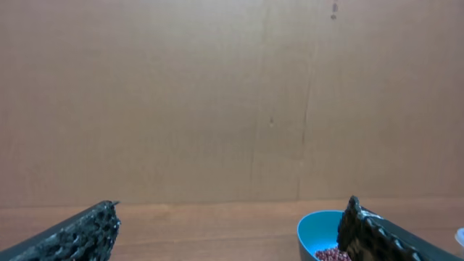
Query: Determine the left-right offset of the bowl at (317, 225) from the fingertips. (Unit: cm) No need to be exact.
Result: Around 15cm to the right.
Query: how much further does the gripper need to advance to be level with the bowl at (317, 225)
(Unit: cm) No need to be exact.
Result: Something like 23cm.
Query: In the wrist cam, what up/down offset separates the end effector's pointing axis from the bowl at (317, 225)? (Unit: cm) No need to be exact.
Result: Moving 26cm down aligns it.
